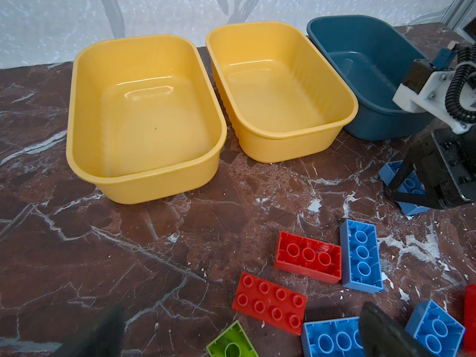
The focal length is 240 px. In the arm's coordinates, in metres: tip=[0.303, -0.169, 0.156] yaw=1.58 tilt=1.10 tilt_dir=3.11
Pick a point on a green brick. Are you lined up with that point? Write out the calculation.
Green brick: pixel (231, 351)
Where the gripper would land if lowered vertically: (228, 346)
Gap right in the picture ≈ 0.003 m
Gap up in the picture ≈ -0.003 m
Picture right, in the arm's axes = (cos(yaw), sin(yaw)) = (cos(1.58), sin(1.58)) = (-0.009, 1.000)
Picture up, in the arm's axes = (-sin(yaw), cos(yaw)) = (-1.000, -0.009)
Move = gap right × picture right + gap up × picture up = 0.003 × (-0.009, 1.000) + (-0.003) × (-1.000, -0.009) = (0.003, 0.003) m
New position = tip + move = (0.303, -0.169) + (0.003, 0.003) = (0.306, -0.166) m
Length of the move = √(0.003² + 0.003²) = 0.004 m
Lined up (within 0.02 m)? 0.004 < 0.02, so yes
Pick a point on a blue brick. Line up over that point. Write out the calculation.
Blue brick: pixel (360, 272)
Where the gripper would land if lowered vertically: (228, 346)
Gap right in the picture ≈ 0.132 m
Gap up in the picture ≈ 0.057 m
Picture right, in the arm's axes = (cos(yaw), sin(yaw)) = (cos(1.58), sin(1.58)) = (-0.009, 1.000)
Picture up, in the arm's axes = (-sin(yaw), cos(yaw)) = (-1.000, -0.009)
Move = gap right × picture right + gap up × picture up = 0.132 × (-0.009, 1.000) + 0.057 × (-1.000, -0.009) = (-0.058, 0.131) m
New position = tip + move = (0.303, -0.169) + (-0.058, 0.131) = (0.245, -0.038) m
Length of the move = √((-0.058)² + 0.131²) = 0.143 m
Lined up before the move (within 0.02 m)? 0.143 ≥ 0.02, so no
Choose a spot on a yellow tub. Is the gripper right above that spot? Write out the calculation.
Yellow tub: pixel (147, 124)
Where the gripper would land if lowered vertically: (228, 346)
Gap right in the picture ≈ -0.123 m
Gap up in the picture ≈ 0.254 m
Picture right, in the arm's axes = (cos(yaw), sin(yaw)) = (cos(1.58), sin(1.58)) = (-0.009, 1.000)
Picture up, in the arm's axes = (-sin(yaw), cos(yaw)) = (-1.000, -0.009)
Move = gap right × picture right + gap up × picture up = -0.123 × (-0.009, 1.000) + 0.254 × (-1.000, -0.009) = (-0.253, -0.125) m
New position = tip + move = (0.303, -0.169) + (-0.253, -0.125) = (0.050, -0.294) m
Length of the move = √((-0.253)² + (-0.125)²) = 0.282 m
Lined up (within 0.02 m)? 0.282 ≥ 0.02, so no
